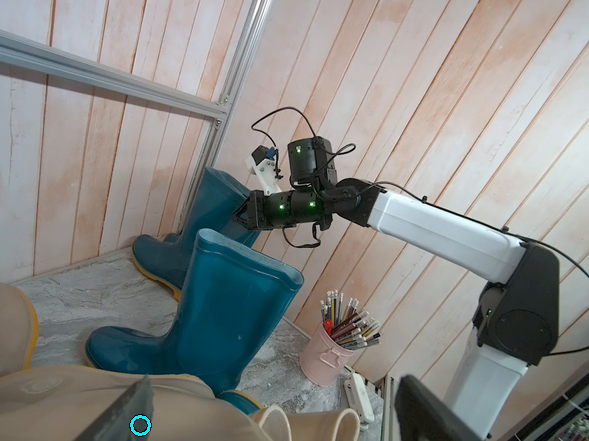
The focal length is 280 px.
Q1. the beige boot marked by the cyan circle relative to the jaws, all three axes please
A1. 4.1 cm to the left, 0.0 cm down and 1.1 cm back

